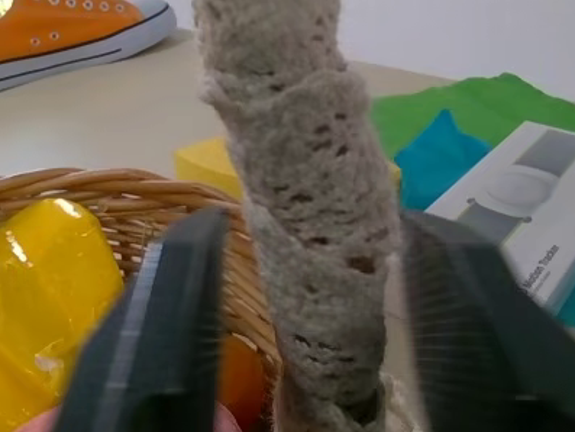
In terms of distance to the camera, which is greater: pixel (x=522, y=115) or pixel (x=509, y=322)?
pixel (x=522, y=115)
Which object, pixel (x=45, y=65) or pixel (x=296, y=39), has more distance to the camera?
pixel (x=45, y=65)
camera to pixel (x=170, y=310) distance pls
0.068 metres
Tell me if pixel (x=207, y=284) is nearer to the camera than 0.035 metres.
no
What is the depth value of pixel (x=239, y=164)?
0.074 metres
